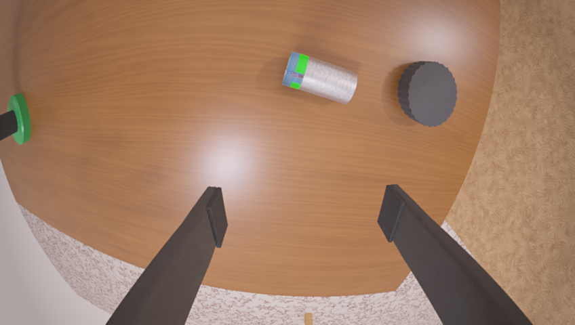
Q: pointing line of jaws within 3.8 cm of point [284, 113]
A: Yes.
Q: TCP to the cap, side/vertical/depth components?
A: Right 11 cm, up 5 cm, forward 7 cm.
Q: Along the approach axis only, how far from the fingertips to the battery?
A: 7 cm.
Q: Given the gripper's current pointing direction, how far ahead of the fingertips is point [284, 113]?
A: 9 cm.
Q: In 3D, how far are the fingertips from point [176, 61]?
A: 16 cm.
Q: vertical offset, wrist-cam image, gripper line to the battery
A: Up 6 cm.
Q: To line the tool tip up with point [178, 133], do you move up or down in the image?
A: Up.
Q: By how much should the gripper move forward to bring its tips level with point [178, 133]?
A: 10 cm.
